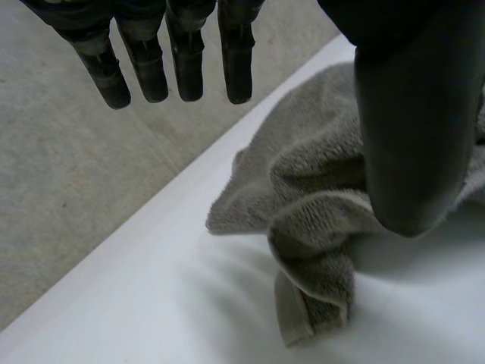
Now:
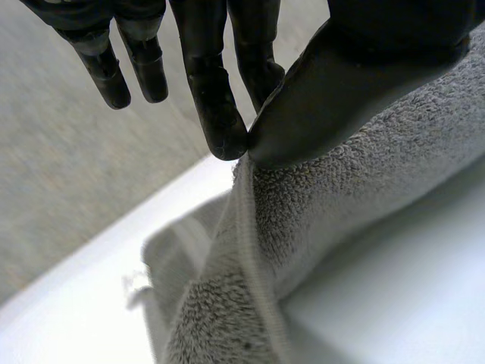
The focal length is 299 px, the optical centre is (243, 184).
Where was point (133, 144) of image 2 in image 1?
[91, 167]
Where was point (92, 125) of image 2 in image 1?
[37, 149]
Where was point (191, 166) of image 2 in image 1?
[165, 185]
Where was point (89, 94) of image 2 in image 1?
[27, 112]
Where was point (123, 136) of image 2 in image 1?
[78, 158]
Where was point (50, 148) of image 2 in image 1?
out of view
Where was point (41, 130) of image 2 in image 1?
out of view
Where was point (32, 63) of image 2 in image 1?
out of view
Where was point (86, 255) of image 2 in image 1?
[40, 311]
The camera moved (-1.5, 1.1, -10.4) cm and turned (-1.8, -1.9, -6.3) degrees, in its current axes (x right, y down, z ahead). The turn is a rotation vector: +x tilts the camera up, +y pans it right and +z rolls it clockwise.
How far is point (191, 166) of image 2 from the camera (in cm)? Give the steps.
In image 1: (165, 185)
Lens distortion: small
With the camera's turn undone = (165, 185) rotated by (1.8, 1.9, 6.3) degrees = (176, 168)
Disparity in x = 176 − 191 = -15 px
Pixels from centre = 176 − 243 = -67 px
Depth = (focal length × move right − pixels from centre × move ahead) ÷ disparity = (299 × (-1.5) − (-67) × (-10.4)) ÷ (-15) = (-448.5 − 696.8) ÷ (-15) = -1145.3 ÷ (-15) = 76.4 cm
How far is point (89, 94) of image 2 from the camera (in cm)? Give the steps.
In image 1: (27, 112)
Lens distortion: small
With the camera's turn undone = (27, 112) rotated by (1.8, 1.9, 6.3) degrees = (49, 81)
Disparity in x = 49 − 89 = -40 px
Pixels from centre = 49 − 243 = -194 px
Depth = (focal length × move right − pixels from centre × move ahead) ÷ disparity = (299 × (-1.5) − (-194) × (-10.4)) ÷ (-40) = (-448.5 − 2017.6) ÷ (-40) = -2466.1 ÷ (-40) = 61.7 cm
